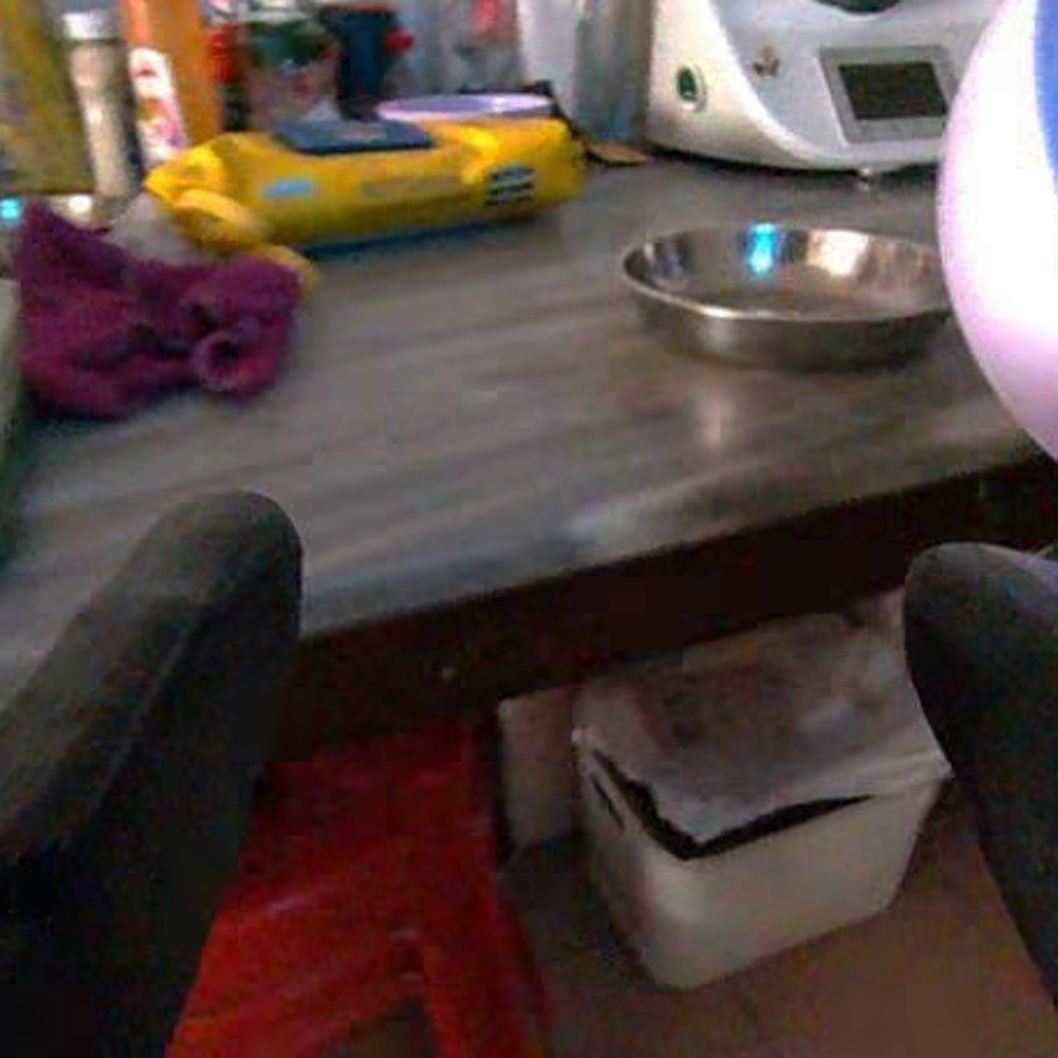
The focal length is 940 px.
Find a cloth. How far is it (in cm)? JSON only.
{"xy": [121, 329], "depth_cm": 36.6}
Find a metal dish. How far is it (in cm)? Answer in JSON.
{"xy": [753, 318], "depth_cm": 37.0}
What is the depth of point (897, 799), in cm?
88.6
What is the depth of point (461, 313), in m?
0.447
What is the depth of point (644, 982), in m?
0.893
